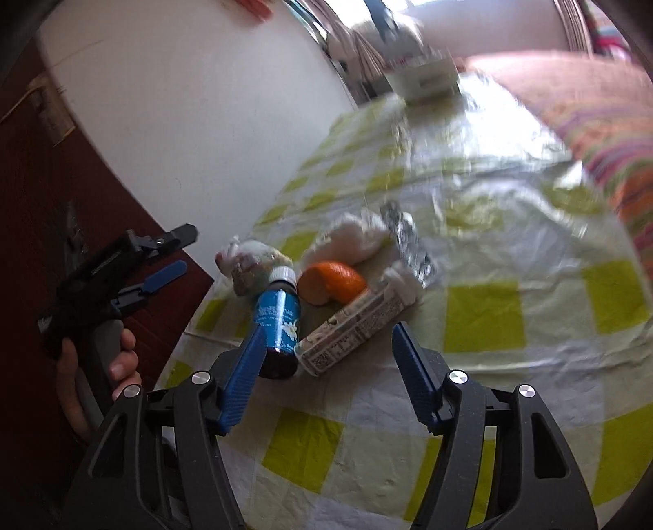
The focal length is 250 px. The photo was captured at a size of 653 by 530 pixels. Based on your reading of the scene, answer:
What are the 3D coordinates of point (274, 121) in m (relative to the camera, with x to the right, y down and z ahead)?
(-0.205, -0.550, 0.819)

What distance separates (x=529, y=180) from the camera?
0.629 feet

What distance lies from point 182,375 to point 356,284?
259mm

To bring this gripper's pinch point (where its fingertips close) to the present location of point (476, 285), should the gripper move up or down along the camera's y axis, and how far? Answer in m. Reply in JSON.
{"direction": "up", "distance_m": 0.023}

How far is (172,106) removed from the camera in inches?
19.47

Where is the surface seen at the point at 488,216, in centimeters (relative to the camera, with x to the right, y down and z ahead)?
(15.0, -4.7, 19.7)

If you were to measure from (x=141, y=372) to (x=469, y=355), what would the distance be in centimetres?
45.6

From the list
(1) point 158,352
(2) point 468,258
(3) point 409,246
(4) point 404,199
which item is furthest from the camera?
(1) point 158,352

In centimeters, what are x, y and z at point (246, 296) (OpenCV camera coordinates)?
(-10.7, 3.9, 31.7)

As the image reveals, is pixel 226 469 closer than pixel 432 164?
Yes

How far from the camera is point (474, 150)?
0.281 metres

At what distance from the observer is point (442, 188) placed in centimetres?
26.1

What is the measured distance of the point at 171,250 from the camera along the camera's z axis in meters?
0.173

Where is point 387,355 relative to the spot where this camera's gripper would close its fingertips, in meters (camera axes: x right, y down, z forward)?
(0.040, 0.025, 0.035)

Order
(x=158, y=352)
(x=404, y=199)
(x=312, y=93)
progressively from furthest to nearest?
1. (x=312, y=93)
2. (x=158, y=352)
3. (x=404, y=199)

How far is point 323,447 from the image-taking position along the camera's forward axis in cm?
13.6

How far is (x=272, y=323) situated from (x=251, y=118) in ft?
2.654

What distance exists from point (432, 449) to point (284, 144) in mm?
967

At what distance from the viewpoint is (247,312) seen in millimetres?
290

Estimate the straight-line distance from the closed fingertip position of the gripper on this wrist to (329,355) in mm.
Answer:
44

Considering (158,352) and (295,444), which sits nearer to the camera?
(295,444)

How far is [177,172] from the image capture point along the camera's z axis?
1.738ft

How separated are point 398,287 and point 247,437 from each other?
0.173m

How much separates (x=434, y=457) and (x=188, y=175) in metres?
0.715

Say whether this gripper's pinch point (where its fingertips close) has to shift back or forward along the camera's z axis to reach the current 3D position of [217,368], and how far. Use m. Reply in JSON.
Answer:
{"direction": "back", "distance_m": 0.048}

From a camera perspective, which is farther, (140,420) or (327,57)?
(327,57)

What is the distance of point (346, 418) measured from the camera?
14.5 cm
